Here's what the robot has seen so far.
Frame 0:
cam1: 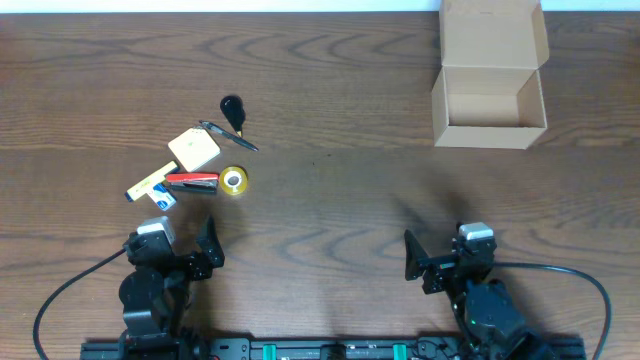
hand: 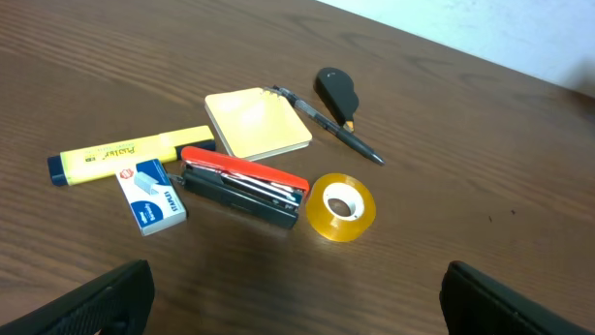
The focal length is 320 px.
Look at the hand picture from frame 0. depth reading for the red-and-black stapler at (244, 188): 24 centimetres
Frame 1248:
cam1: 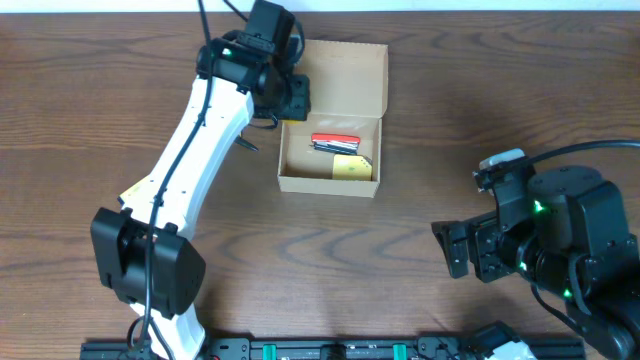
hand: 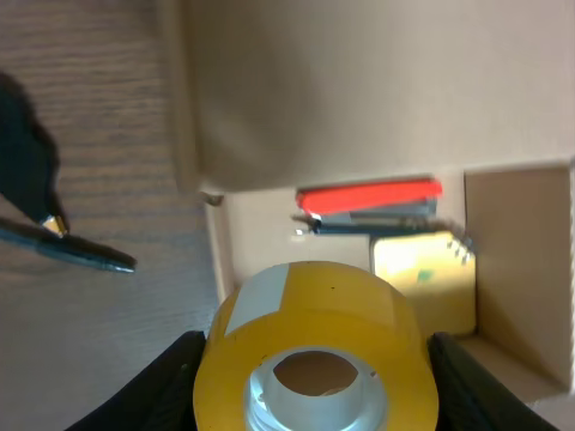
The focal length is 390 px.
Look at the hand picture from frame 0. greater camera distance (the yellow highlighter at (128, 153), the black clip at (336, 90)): the black clip
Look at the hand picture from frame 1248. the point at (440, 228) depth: 29 centimetres
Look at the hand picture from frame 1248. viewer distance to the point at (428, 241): 28 centimetres
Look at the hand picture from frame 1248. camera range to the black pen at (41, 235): 25 centimetres
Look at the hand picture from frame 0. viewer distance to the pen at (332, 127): 33 centimetres
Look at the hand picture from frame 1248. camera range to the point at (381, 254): 28 centimetres
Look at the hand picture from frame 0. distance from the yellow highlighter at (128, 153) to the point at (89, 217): 5 centimetres
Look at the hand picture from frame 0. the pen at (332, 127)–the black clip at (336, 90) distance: 5 centimetres
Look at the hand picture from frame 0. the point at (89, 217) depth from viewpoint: 21 centimetres
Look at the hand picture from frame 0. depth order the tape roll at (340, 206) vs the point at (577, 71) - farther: the point at (577, 71)
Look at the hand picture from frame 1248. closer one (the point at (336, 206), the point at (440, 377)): the point at (440, 377)
